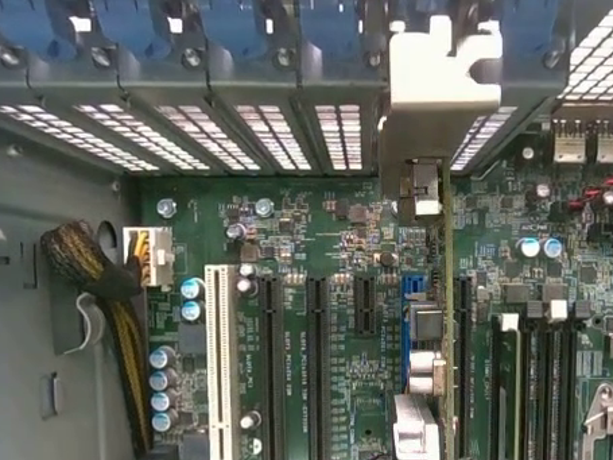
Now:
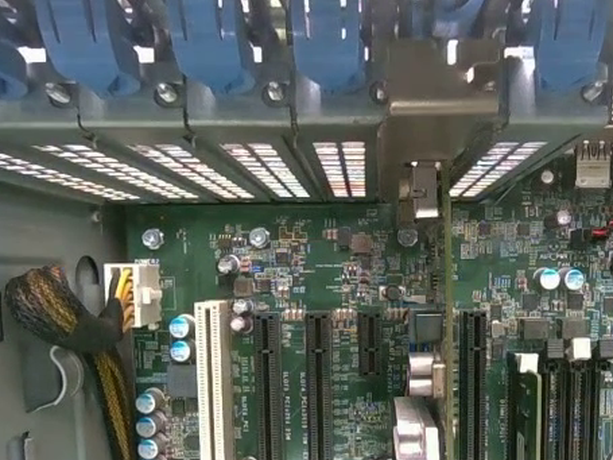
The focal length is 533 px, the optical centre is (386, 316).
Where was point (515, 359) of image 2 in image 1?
[498, 320]
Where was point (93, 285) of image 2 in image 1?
[111, 248]
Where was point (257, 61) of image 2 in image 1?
[269, 32]
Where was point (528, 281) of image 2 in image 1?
[511, 250]
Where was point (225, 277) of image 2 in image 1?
[233, 243]
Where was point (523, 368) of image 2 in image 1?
[505, 327]
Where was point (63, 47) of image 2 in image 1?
[111, 15]
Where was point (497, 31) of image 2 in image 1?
[472, 10]
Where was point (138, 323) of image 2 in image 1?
[153, 281]
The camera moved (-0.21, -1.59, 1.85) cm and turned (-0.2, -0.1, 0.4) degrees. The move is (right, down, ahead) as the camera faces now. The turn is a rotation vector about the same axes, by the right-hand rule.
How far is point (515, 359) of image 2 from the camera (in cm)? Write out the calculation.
Match in image 1: (498, 320)
Lens distortion: small
Corrected for the turn = (498, 320) rotated by (0.2, 0.1, -0.4) degrees = (499, 317)
Disparity in y = 317 - 359 = -42 px
Pixels from centre = 317 - 316 = 1 px
Depth = (focal length * move down - pixels from centre * move ahead) / disparity = (533 * (-1.59) - 1 * 1.85) / (-42) = (-847.47 - 1.85) / (-42) = -849.32 / (-42) = 20.2 cm
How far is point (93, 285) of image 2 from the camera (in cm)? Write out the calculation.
Match in image 1: (111, 248)
Lens distortion: small
Corrected for the turn = (111, 248) rotated by (0.2, 0.1, -0.4) degrees = (112, 248)
Disparity in y = 248 - 285 = -37 px
Pixels from centre = 248 - 316 = -68 px
Depth = (focal length * move down - pixels from centre * move ahead) / disparity = (533 * (-1.59) - (-68) * 1.85) / (-37) = (-847.47 - (-125.8)) / (-37) = -721.67 / (-37) = 19.5 cm
